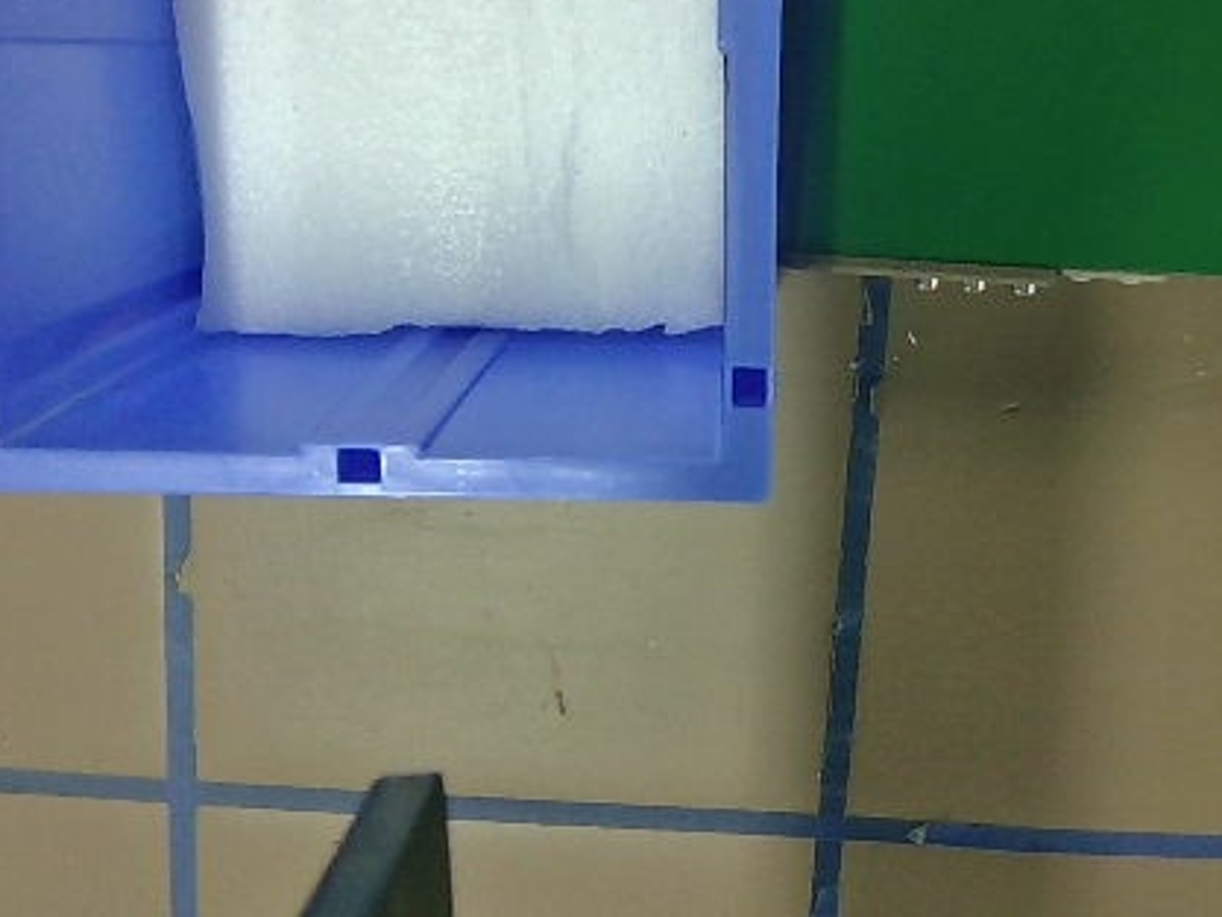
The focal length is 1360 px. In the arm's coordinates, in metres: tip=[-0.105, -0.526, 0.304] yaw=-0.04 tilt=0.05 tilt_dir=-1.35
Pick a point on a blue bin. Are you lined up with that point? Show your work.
Blue bin: at (83, 382)
Where the gripper would land: (777, 335)
Offset right in the image ≈ -0.192 m
Offset up in the image ≈ 0.009 m, after correcting for the viewing angle (in raw pixels, the point is below the landing spot)
Image right, in the arm's axes = (cos(yaw), sin(yaw)) = (cos(-0.04), sin(-0.04)) = (0.999, -0.040)
Image up, in the arm's axes = (-sin(yaw), cos(yaw)) = (0.040, 0.999)
Move = offset right · image right + offset up · image up = -0.192 · (0.999, -0.040) + 0.009 · (0.040, 0.999) = (-0.191, 0.017) m
New position = tip + move = (-0.105, -0.526) + (-0.191, 0.017) = (-0.296, -0.509) m
Distance to move = √((-0.191)² + 0.017²) = 0.192 m
Lined up (within 0.02 m)? 0.192 ≥ 0.02, so no
